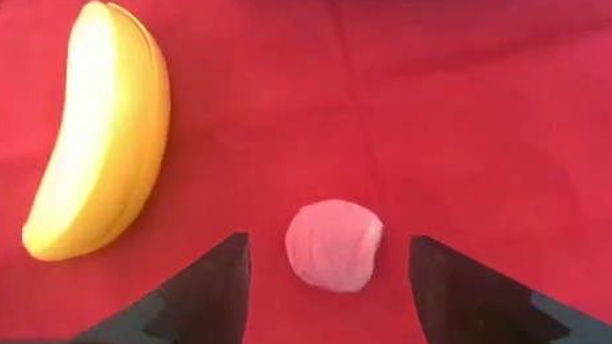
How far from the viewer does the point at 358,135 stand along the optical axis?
160 mm

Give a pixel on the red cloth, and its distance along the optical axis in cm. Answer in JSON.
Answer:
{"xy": [559, 111], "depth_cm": 15.7}

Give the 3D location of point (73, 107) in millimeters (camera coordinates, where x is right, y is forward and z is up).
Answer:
(-74, 133, 20)

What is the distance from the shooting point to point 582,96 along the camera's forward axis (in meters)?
0.157

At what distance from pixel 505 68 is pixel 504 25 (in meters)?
0.016

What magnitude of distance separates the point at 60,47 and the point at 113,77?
2.15 inches

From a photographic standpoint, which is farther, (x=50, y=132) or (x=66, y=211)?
(x=50, y=132)

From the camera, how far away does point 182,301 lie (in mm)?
68

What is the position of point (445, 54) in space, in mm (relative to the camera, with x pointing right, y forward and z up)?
(52, 161, 44)

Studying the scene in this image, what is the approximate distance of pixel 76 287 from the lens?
0.159m

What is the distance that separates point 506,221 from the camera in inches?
6.06

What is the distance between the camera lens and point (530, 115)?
157 mm

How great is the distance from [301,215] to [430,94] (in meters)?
0.066

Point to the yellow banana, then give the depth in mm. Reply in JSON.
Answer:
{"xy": [103, 126], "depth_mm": 133}

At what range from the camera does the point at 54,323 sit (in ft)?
0.518

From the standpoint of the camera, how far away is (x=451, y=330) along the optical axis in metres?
0.083

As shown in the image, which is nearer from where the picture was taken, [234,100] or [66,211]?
[66,211]
